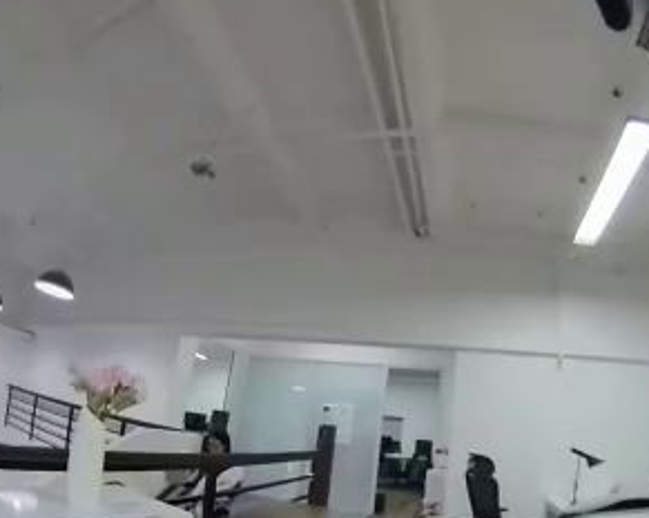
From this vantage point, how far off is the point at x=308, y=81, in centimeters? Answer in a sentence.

In camera coordinates, the point at x=308, y=81 has a depth of 273.9cm.

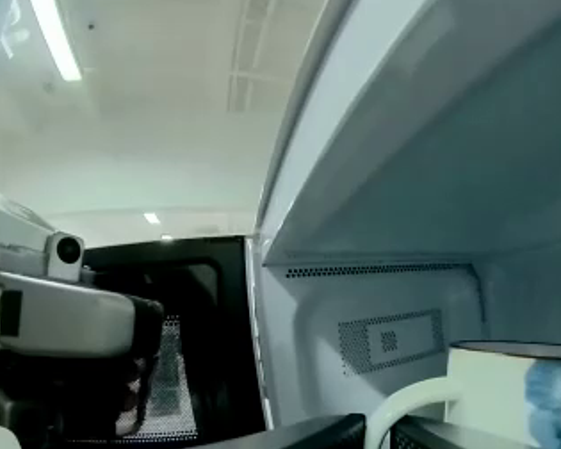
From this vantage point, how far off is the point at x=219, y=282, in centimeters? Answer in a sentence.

In camera coordinates, the point at x=219, y=282 has a depth of 22.8cm.

